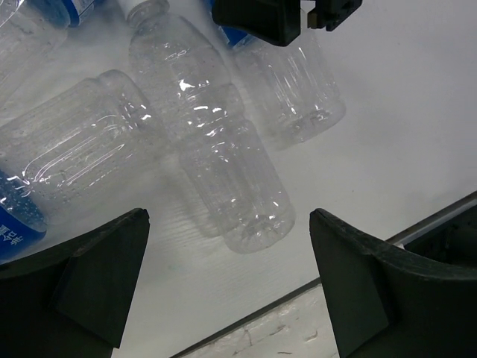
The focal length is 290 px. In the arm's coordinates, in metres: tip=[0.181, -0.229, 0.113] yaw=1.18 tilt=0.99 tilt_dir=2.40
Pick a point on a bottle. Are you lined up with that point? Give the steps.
Bottle: pixel (181, 72)
Going straight down, the gripper lands at: (175, 204)
Error right in the image ~ 0.004 m
Error up in the image ~ 0.110 m
Image right, in the arm's axes = (cos(yaw), sin(yaw)) = (cos(1.18), sin(1.18)) = (0.381, 0.925)
Image up, in the arm's axes = (-sin(yaw), cos(yaw)) = (-0.925, 0.381)
Move = error right * image right + error up * image up = 0.004 * (0.381, 0.925) + 0.110 * (-0.925, 0.381) = (-0.100, 0.046) m
Goal = tip + move = (0.181, -0.229) + (-0.100, 0.046) = (0.081, -0.183) m
Length of the move = sqrt((-0.100)**2 + 0.046**2) = 0.110 m
Lined up (within 0.02 m)? 0.110 >= 0.02, so no
